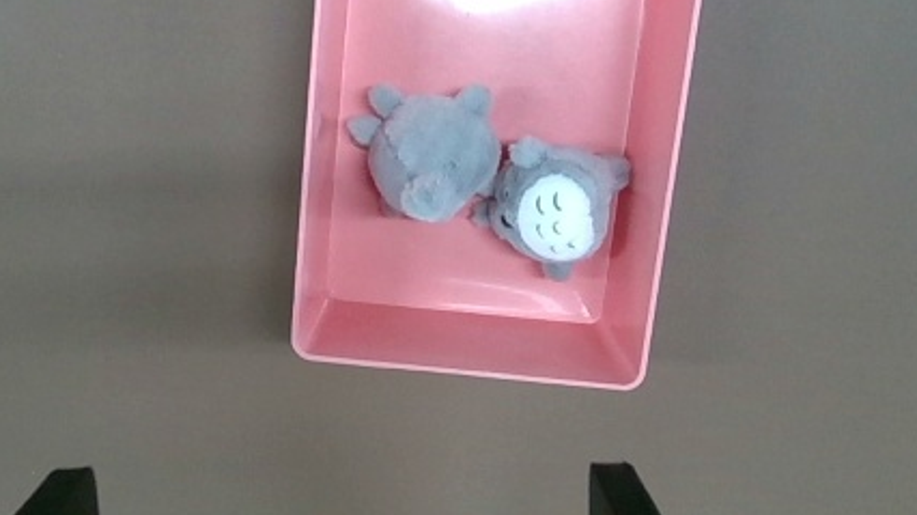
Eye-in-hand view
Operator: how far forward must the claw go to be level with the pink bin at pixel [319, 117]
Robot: Approximately 0.418 m.
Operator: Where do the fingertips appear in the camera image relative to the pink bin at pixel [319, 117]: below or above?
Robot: In the camera image, the fingertips are below the pink bin at pixel [319, 117].
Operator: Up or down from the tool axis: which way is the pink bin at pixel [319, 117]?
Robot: It's up.
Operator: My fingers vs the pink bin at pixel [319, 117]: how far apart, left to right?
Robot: Around 0.039 m left.
